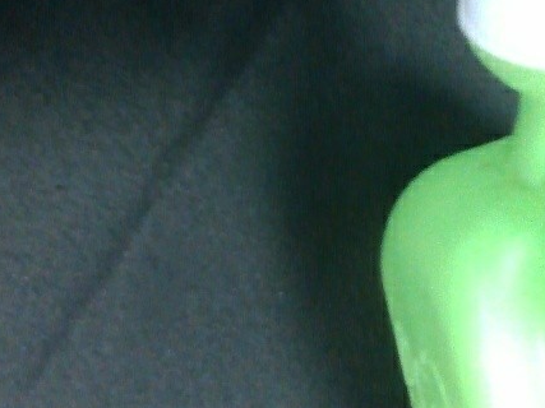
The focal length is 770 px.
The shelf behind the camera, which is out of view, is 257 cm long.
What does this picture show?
A shiny green object with a rounded body, a narrow neck and a white top is partly in view at the right, in front of a dark grey surface with a dark line running across it.

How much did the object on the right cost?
Can't tell from the photo.

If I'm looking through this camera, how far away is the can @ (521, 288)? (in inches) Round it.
5

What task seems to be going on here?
No clear task can be made out from this view.

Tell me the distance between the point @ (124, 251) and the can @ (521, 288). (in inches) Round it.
5

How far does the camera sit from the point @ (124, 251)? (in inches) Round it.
8

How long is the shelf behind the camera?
The shelf is 257 cm long.

